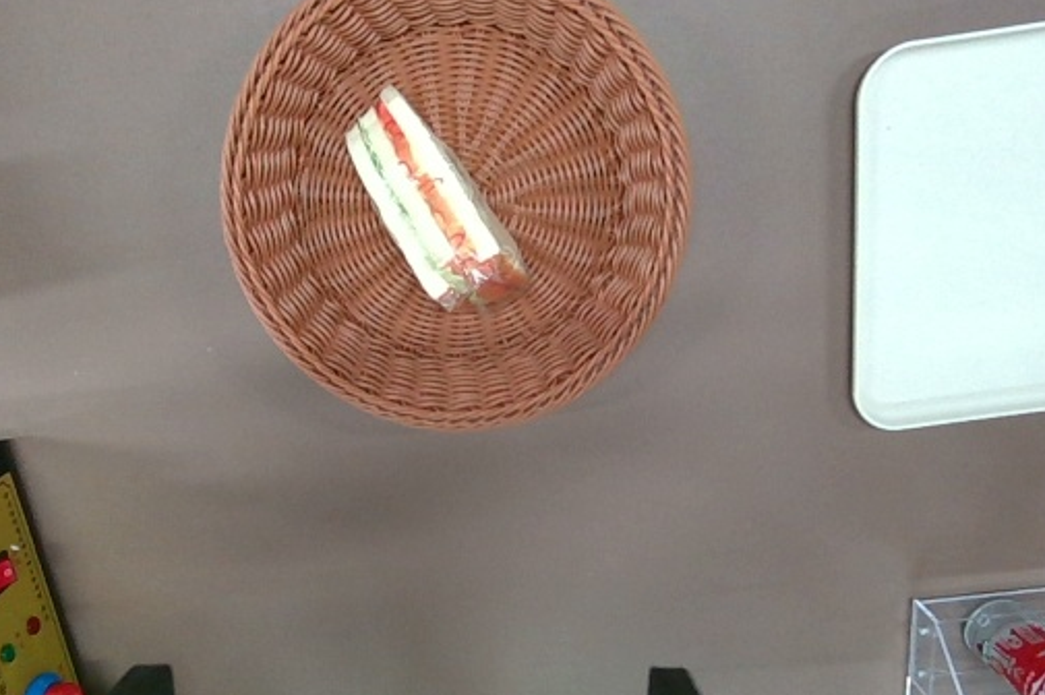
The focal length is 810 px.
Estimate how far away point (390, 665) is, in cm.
67.6
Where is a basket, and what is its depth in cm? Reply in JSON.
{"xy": [586, 288], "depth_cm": 55.7}
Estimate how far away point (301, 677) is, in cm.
68.1
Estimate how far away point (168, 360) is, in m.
0.593
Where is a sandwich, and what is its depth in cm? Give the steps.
Position in the image: (433, 205)
Endpoints: (389, 232), (467, 177)
Size in pixels = sqrt((467 - 389)^2 + (232 - 177)^2) = 95 px
Real size ≈ 5.5 cm
Distance = focal length * real size / size in pixels = 810 * 5.5 / 95 = 46.9 cm
